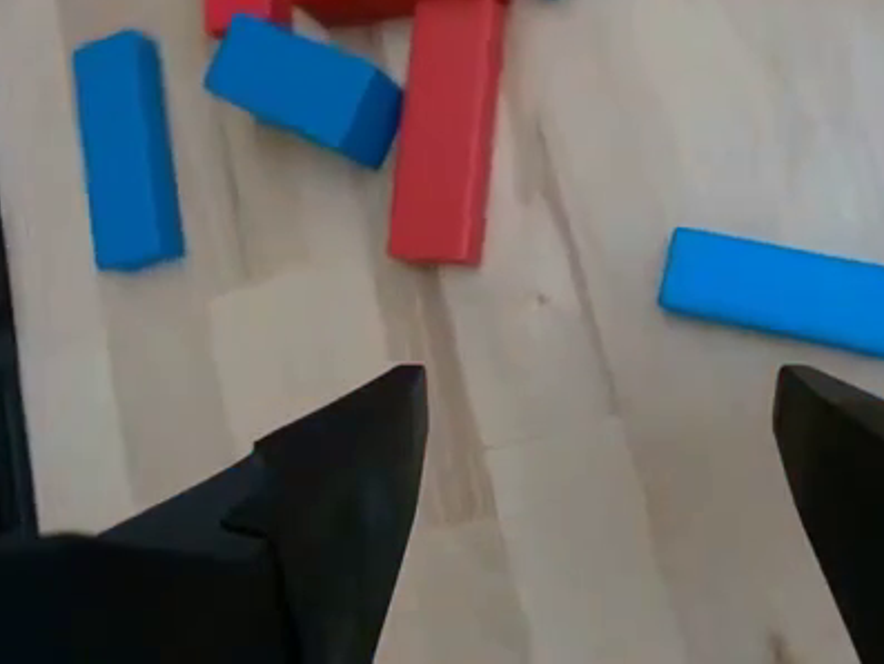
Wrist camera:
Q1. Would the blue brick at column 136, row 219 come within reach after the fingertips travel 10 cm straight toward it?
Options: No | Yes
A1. No

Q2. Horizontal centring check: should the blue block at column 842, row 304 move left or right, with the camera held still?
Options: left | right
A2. left

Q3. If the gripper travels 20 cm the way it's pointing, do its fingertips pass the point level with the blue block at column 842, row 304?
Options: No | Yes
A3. Yes

